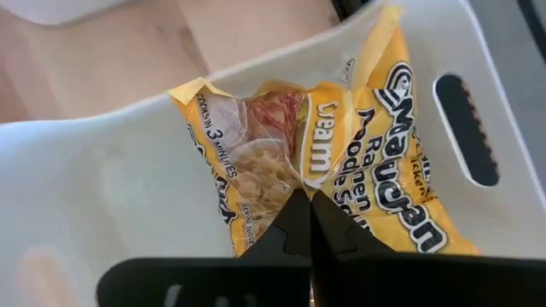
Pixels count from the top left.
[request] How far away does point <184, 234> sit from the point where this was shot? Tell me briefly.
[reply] Approximately 164 mm.
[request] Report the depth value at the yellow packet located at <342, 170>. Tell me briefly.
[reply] Looks like 108 mm.
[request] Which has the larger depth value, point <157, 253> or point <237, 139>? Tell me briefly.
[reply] Point <157, 253> is the farther one.
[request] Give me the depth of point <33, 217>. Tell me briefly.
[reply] Depth: 156 mm.
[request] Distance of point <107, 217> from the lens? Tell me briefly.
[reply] The camera is 161 mm from point <107, 217>.
